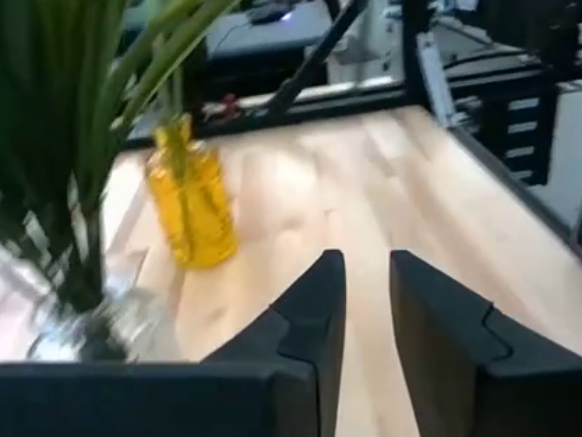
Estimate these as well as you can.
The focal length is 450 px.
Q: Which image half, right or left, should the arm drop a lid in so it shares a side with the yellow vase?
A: left
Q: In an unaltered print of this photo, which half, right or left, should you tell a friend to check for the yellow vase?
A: left
